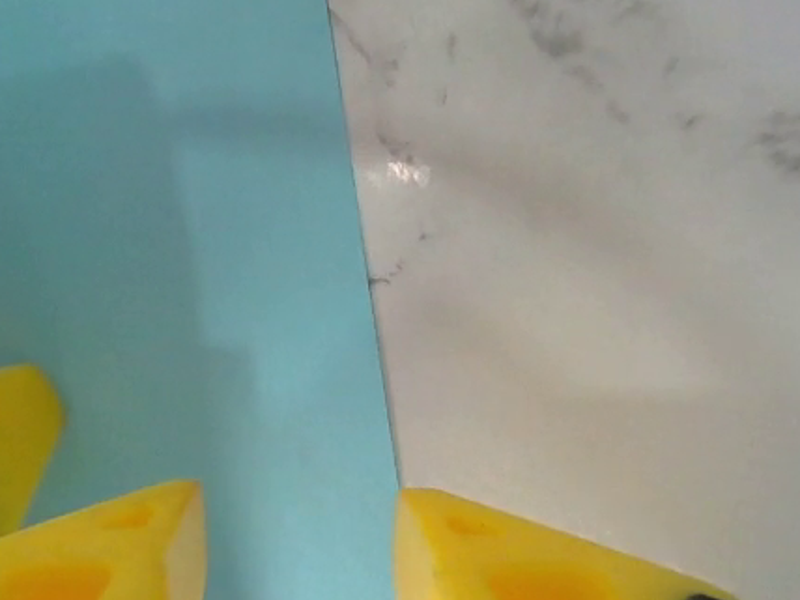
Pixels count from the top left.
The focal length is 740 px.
[request] How far forward until the jaws are level with the paper located at (165,214)? Roughly is fine. Say it as you would aloud.
[reply] Six centimetres
[request] Sideways distance, fingertips to the paper located at (165,214)? Roughly is fine. Say it as you would aloud.
[reply] Left by three centimetres
